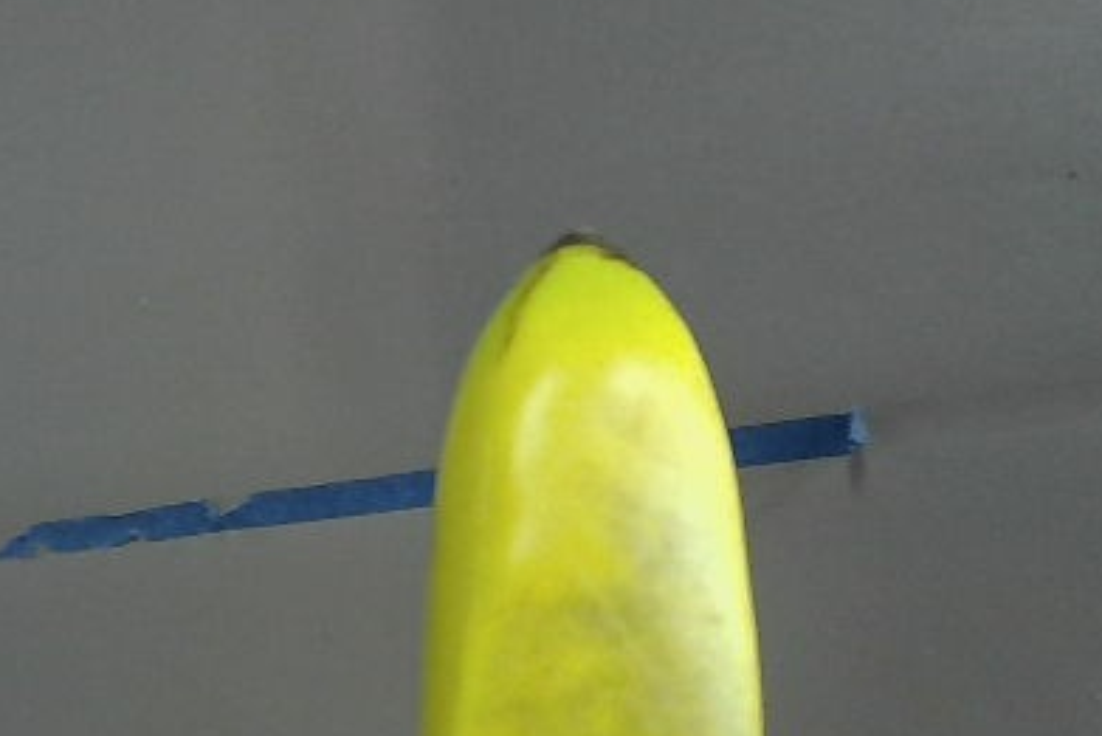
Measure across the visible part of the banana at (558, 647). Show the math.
True size ≈ 3.5 cm
Endpoints: (426, 647), (753, 647)
Size in the image = 753 - 426 = 327 px
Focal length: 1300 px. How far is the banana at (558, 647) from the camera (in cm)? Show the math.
Distance from the camera = focal length · true size / size in the image = 1300 · 3.5 / 327 = 13.9 cm
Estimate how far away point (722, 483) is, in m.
0.145
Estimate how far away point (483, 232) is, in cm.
35.6
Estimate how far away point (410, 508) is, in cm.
35.5
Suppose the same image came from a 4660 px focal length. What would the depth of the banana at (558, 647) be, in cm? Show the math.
Distance from the camera = focal length · true size / size in the image = 4660 · 3.5 / 327 = 49.9 cm
